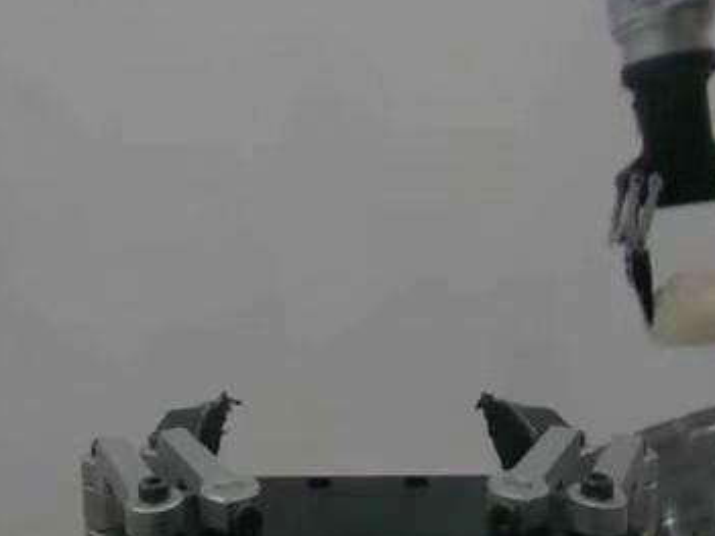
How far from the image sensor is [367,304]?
0.738 meters

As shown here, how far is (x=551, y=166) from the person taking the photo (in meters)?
0.799

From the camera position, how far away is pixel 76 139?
70.6 cm

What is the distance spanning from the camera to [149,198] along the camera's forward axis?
0.715 metres

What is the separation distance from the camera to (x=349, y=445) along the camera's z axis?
0.713 metres

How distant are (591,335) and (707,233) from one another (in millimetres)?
197

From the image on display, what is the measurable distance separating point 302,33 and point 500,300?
1.233ft

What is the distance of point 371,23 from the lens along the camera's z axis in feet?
2.539

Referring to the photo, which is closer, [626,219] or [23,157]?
[626,219]

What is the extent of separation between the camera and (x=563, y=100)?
32.01 inches

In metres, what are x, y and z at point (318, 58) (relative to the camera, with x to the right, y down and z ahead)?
(-0.045, -0.239, 0.760)

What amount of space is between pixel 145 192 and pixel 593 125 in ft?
1.742

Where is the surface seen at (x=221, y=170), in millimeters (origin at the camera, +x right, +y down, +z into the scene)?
(-151, -107, 730)

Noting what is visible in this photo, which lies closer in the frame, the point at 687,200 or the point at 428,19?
the point at 687,200

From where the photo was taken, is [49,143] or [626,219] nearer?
[626,219]

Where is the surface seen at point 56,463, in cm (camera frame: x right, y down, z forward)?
(-31.3, 20.2, 67.9)

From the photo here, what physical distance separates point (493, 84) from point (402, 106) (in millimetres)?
117

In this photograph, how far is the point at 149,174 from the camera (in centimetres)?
71.7

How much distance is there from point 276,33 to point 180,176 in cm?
19.6

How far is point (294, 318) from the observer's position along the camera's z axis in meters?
0.725

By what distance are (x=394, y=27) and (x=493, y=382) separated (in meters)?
0.419
